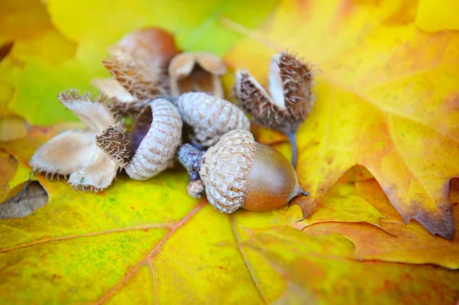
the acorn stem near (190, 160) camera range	115 mm
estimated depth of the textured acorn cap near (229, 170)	108 mm
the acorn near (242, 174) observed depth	108 mm
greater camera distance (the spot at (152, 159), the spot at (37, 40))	The spot at (37, 40)
